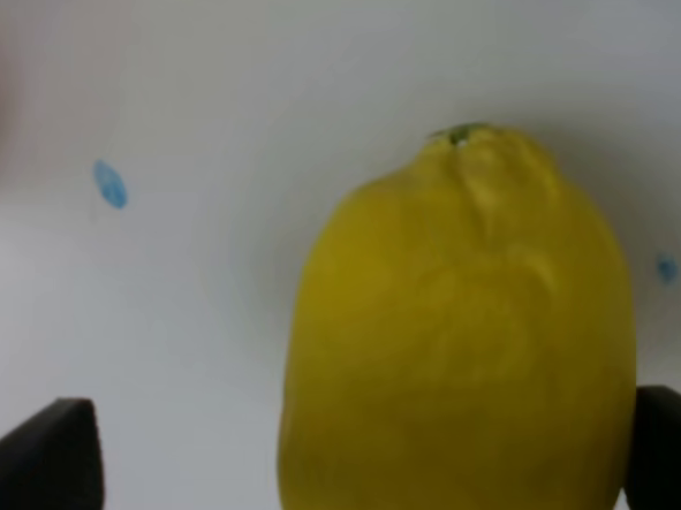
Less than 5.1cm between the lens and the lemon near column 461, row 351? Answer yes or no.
No.
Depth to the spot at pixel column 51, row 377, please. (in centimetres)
Around 18.4cm.
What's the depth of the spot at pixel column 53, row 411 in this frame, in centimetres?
Around 11.0cm.
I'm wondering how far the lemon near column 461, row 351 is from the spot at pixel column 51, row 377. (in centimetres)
Around 12.4cm.
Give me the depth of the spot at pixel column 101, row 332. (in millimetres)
Around 177mm.
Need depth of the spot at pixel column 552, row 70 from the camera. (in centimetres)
Around 14.2cm.
